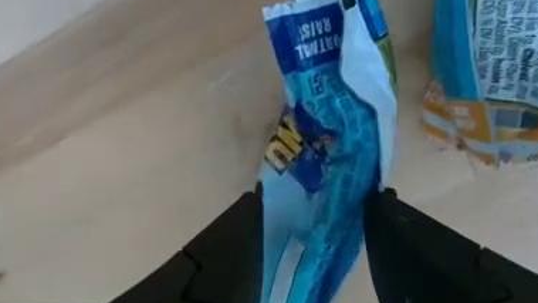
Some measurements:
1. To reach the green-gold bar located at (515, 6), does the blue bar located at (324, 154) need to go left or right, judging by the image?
right
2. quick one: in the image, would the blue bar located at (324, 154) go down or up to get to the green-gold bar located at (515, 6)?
up
